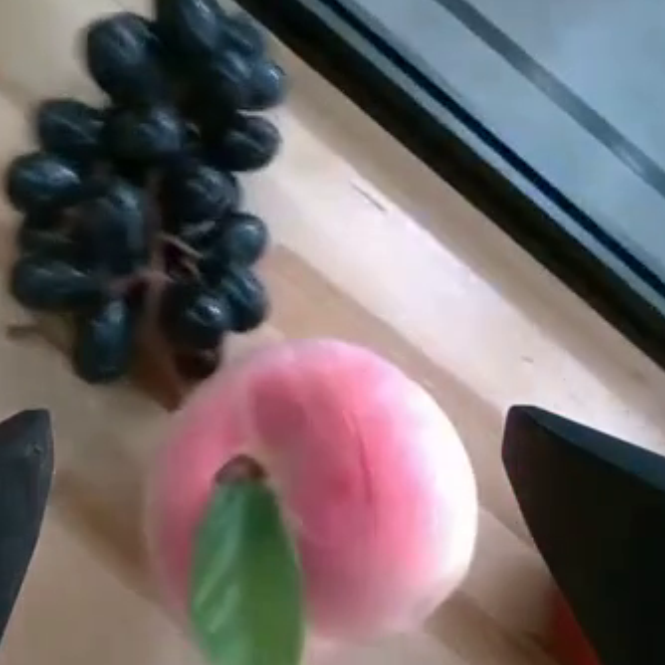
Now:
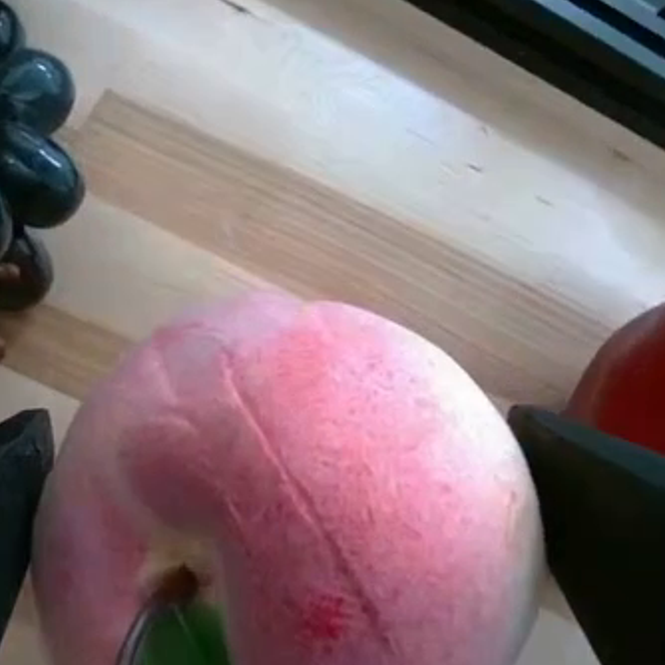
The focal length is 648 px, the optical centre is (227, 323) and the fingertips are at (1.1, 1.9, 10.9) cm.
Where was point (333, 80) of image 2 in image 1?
[433, 271]
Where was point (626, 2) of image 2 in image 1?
[650, 260]
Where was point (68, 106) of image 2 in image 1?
[260, 254]
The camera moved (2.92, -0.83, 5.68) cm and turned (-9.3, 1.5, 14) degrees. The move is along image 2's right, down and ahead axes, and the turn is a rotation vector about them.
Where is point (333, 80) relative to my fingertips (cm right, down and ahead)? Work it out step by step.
Same point in image 1: (433, 271)
Lens distortion: small
Corrected for the turn = (433, 271) rotated by (9.3, -1.5, -14) degrees = (389, 116)
Parallax in x = 389 - 333 = 56 px
Pixels from centre = 389 - 227 = 162 px
Depth = (focal length * move right - pixels from centre * move ahead) / parallax = (648 * 2.92 - 162 * 5.68) / 56 = (1892.16 - 920.16) / 56 = 972 / 56 = 17.4 cm
Right of the camera = (x - centre x) * depth / focal length = (333 - 227) * 17.4 / 648 = 2.8 cm
Down from the camera = (y - centre y) * depth / focal length = (80 - 323) * 17.4 / 648 = -6.5 cm
Offset = (right, down, depth) - fingertips = (2.8, -6.5, 17.4) - (1.1, 1.9, 10.9) = (1.7, -8.4, 6.5) cm
Between the fingers? no
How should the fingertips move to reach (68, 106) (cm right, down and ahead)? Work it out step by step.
Same point in image 1: (260, 254)
Lens distortion: small
Corrected for the turn = (260, 254) rotated by (9.3, -1.5, -14) degrees = (213, 142)
Parallax in x = 213 - 68 = 145 px
Pixels from centre = 213 - 227 = -14 px
Depth = (focal length * move right - pixels from centre * move ahead) / parallax = (648 * 2.92 - (-14) * 5.68) / 145 = (1892.16 - (-79.52)) / 145 = 1971.68 / 145 = 13.6 cm
Right of the camera = (x - centre x) * depth / focal length = (68 - 227) * 13.6 / 648 = -3.3 cm
Down from the camera = (y - centre y) * depth / focal length = (106 - 323) * 13.6 / 648 = -4.6 cm
Offset = (right, down, depth) - fingertips = (-3.3, -4.6, 13.6) - (1.1, 1.9, 10.9) = (-4.4, -6.5, 2.7) cm
Between the fingers? no
